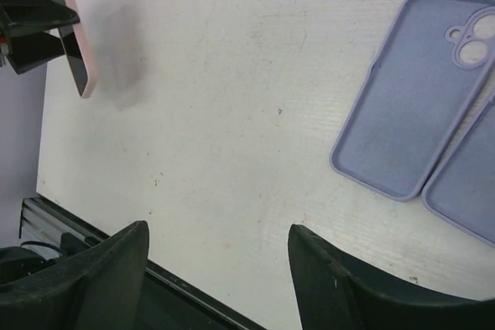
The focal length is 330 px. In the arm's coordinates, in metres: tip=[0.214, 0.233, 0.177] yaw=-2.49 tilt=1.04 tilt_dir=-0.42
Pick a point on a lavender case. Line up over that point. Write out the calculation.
Lavender case: at (419, 91)
Where the gripper would land: (348, 209)
Error right in the image ≈ 0.055 m
Error up in the image ≈ 0.094 m
Image right, in the arm's axes = (cos(yaw), sin(yaw)) = (cos(-2.49), sin(-2.49)) = (-0.795, -0.606)
Image up, in the arm's axes = (-sin(yaw), cos(yaw)) = (0.606, -0.795)
Move = error right * image right + error up * image up = 0.055 * (-0.795, -0.606) + 0.094 * (0.606, -0.795) = (0.013, -0.108) m
Goal = tip + move = (0.214, 0.233) + (0.013, -0.108) = (0.227, 0.125) m
Distance to move = sqrt(0.013^2 + (-0.108)^2) = 0.109 m
Already lined up (within 0.02 m)? 0.109 >= 0.02, so no
